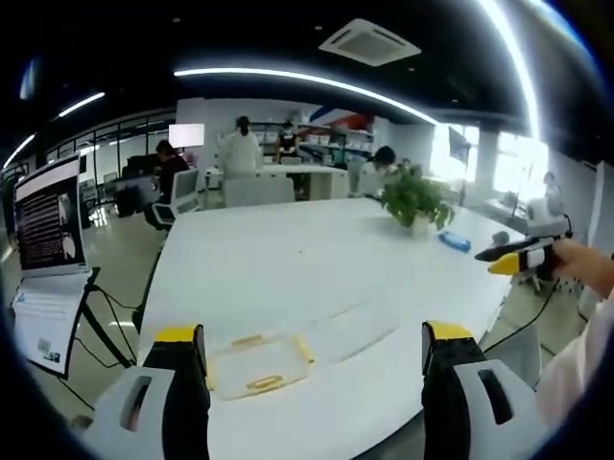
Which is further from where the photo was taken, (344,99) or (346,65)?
(344,99)

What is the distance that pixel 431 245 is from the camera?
798mm

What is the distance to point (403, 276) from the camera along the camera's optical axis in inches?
23.05

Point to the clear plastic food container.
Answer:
(261, 362)

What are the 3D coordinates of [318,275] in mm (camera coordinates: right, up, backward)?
(12, -131, -582)

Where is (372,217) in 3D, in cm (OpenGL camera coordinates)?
(33.0, 7.5, -111.0)

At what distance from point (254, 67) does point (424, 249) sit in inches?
135.65

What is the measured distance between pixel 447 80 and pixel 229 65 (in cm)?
358.1

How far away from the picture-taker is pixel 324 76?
9.411 ft

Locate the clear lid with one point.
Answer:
(347,331)

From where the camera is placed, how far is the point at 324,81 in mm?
3003

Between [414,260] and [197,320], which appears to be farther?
[414,260]

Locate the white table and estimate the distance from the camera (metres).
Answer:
(288, 259), 0.655 metres

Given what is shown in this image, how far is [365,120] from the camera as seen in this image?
4.93 meters

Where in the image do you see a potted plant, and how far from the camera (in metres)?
(417, 201), 0.793 metres

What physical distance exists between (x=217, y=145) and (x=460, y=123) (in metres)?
5.76

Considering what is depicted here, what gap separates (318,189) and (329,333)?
326.0 centimetres

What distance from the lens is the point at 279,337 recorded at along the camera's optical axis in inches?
14.55

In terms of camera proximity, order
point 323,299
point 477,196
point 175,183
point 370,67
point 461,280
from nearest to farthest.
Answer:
point 323,299
point 461,280
point 175,183
point 370,67
point 477,196

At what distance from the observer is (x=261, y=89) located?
3501 mm

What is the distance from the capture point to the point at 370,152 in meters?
5.18
